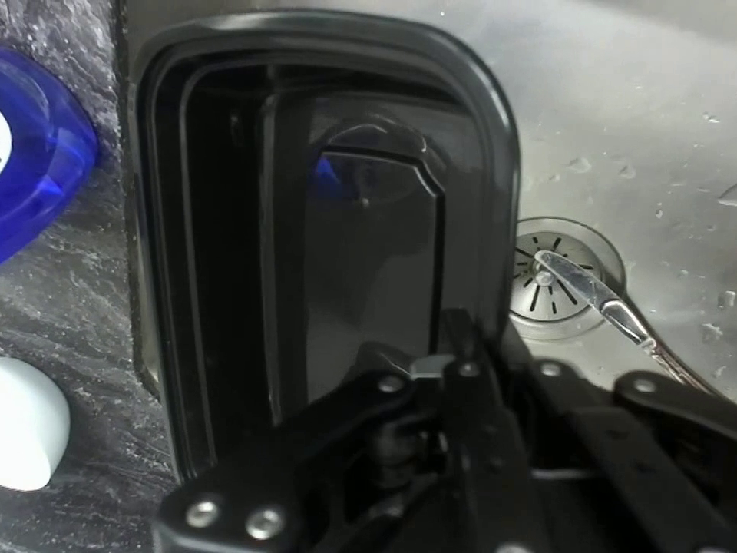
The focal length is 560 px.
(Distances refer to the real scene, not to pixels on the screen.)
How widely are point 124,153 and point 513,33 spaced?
0.24 metres

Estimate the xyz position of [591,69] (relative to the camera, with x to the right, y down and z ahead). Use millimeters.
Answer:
(136, -126, 342)

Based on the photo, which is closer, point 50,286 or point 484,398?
point 484,398

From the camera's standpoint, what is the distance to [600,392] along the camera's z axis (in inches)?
4.78

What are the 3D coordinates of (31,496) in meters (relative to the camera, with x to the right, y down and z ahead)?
(-0.290, 0.190, 0.491)

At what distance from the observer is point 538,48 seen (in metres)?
0.34

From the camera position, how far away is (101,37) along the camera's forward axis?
277 millimetres

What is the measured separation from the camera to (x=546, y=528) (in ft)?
0.24

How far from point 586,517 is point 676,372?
0.40 m

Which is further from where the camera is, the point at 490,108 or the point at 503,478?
the point at 490,108

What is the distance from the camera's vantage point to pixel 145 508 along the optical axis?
0.50 m

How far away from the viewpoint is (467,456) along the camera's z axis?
0.297 ft

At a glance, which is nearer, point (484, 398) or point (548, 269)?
point (484, 398)

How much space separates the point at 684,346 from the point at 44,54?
456 millimetres

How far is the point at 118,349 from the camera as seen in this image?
41.1cm

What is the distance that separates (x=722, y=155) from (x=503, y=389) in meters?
0.30

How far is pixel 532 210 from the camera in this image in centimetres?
40.5

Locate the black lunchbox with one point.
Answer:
(355, 246)
